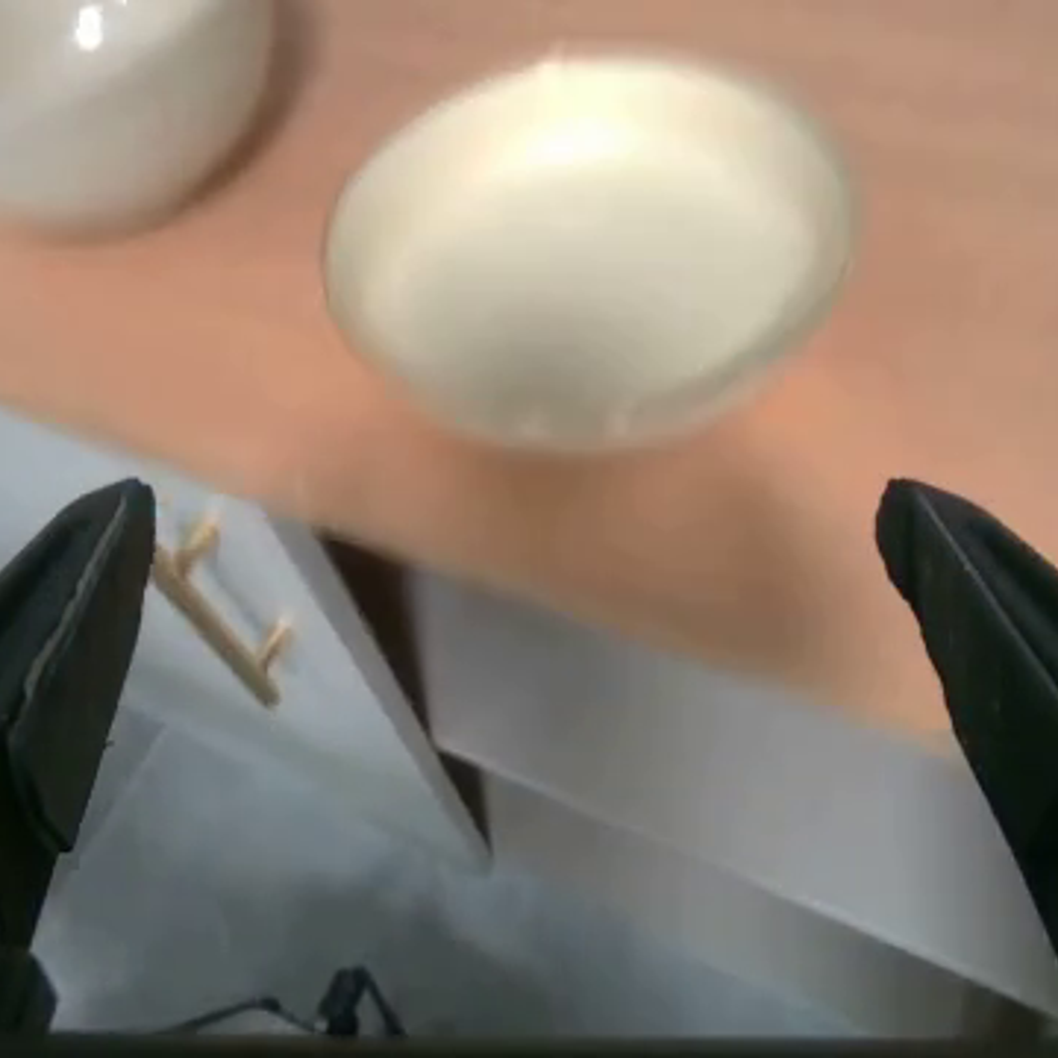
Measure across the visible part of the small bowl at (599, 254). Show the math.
Physical span ≈ 15.1 cm
Edge pixels: (324, 254), (847, 254)
Span in the image = 847 - 324 = 523 px
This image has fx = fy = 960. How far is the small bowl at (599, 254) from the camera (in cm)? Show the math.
Depth = focal length * physical span / span in the image = 960 * 15.1 / 523 = 27.7 cm
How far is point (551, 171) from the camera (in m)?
0.30
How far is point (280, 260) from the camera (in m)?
0.30
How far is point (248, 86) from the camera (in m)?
0.32
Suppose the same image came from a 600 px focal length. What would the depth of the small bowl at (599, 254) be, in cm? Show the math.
Depth = focal length * physical span / span in the image = 600 * 15.1 / 523 = 17.3 cm
